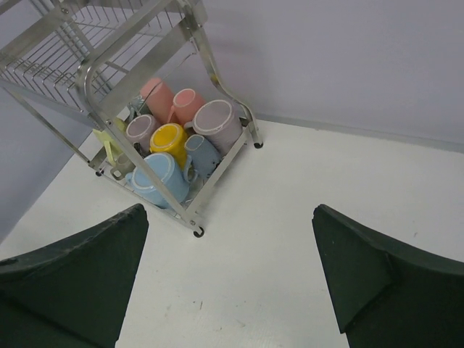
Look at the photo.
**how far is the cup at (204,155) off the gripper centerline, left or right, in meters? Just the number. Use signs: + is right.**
-0.059

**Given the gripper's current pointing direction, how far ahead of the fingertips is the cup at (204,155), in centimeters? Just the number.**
32.3

